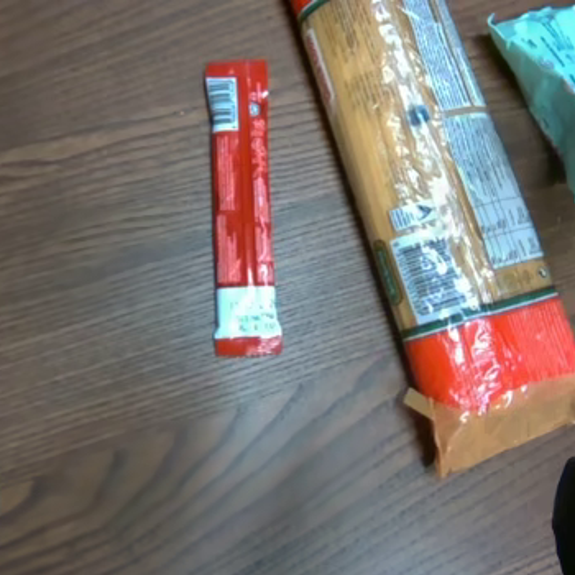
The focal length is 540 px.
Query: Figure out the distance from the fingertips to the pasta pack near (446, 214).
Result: Around 20.3 centimetres, I'd say.
